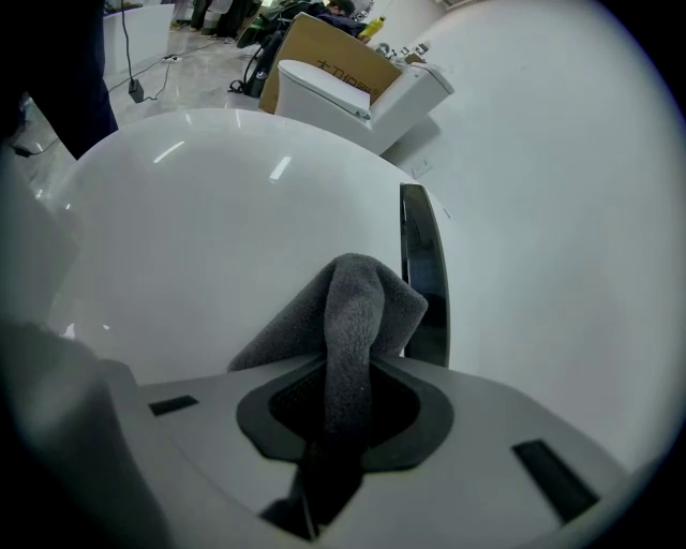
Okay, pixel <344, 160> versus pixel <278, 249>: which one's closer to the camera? Should be pixel <278, 249>.
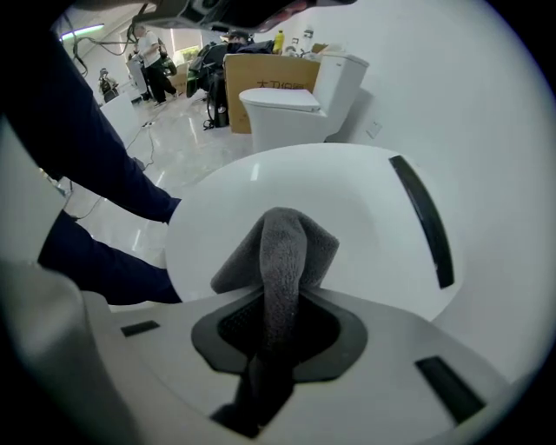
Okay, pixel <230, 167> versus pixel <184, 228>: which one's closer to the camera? Should be pixel <184, 228>.
